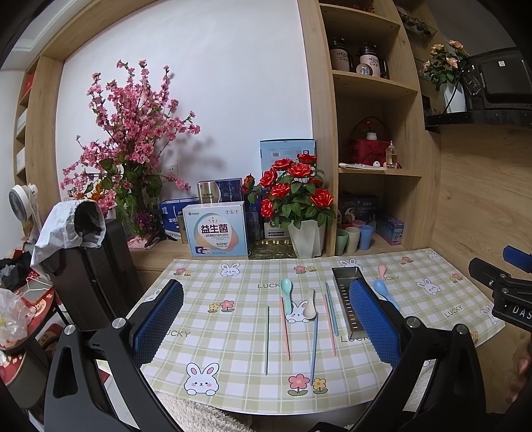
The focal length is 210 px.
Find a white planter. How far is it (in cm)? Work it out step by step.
Pixel: (307, 240)
Opposite edges: (291, 239), (323, 239)
Apparent size = 323 − 291 = 32 px
Physical size ≈ 13.3 cm
Distance from the camera = focal length × physical size ÷ apparent size = 210 × 13.3 ÷ 32 = 87.3 cm
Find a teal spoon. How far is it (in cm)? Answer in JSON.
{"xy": [285, 282], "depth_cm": 63.2}
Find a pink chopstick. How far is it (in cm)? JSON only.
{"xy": [331, 336], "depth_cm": 41.7}
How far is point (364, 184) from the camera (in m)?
1.043
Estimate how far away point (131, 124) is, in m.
0.698
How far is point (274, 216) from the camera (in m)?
0.765
